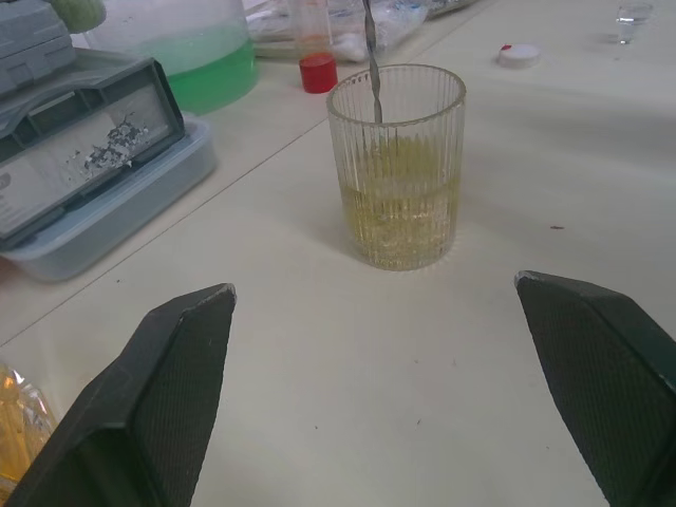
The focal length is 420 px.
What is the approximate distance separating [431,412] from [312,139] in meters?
0.27

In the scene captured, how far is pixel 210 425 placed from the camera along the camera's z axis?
0.08 meters

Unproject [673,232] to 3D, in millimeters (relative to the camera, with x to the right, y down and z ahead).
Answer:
(189, -10, 230)

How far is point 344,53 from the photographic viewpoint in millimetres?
453

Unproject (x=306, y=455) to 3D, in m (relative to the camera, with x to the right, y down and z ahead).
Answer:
(-0.013, 0.087, 0.177)

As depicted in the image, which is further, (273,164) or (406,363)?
(273,164)

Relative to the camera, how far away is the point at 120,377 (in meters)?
0.06

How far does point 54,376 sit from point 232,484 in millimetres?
134

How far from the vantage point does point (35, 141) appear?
25.0 centimetres

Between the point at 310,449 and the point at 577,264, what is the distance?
0.17 m

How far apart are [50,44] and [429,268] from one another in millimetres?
289

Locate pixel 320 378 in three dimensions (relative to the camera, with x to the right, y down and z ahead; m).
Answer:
(-0.008, 0.062, 0.203)

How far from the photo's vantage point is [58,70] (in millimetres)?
285

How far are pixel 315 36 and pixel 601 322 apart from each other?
402 mm

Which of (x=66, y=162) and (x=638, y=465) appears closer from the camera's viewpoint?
(x=638, y=465)

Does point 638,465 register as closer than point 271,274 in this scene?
Yes

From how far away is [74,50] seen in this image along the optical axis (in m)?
0.29

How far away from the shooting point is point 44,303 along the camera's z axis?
0.28 metres

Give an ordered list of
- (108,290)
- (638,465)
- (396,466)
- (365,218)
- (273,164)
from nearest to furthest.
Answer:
(638,465)
(396,466)
(365,218)
(108,290)
(273,164)

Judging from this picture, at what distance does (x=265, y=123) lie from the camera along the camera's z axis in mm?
412

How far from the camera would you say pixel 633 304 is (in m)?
0.07

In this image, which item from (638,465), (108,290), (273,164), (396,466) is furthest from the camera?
(273,164)

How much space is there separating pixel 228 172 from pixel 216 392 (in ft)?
0.98
